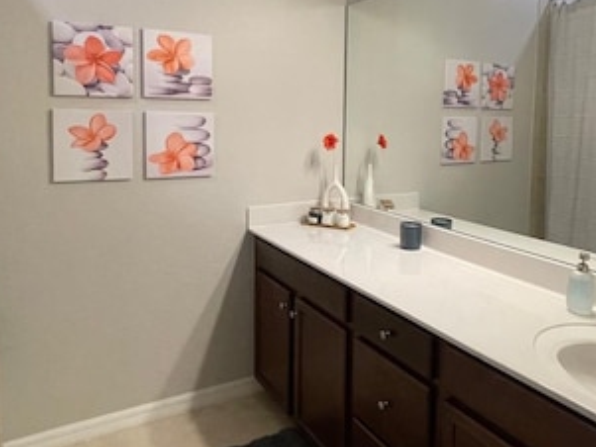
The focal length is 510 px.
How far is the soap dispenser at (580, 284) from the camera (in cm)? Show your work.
Edge pixels: (582, 251), (579, 316)
Real size ≈ 19.1 cm
Size in the image = √((582 - 579)² + (316 - 251)²) = 65 px
Depth = focal length × real size / size in the image = 510 × 19.1 / 65 = 149.9 cm
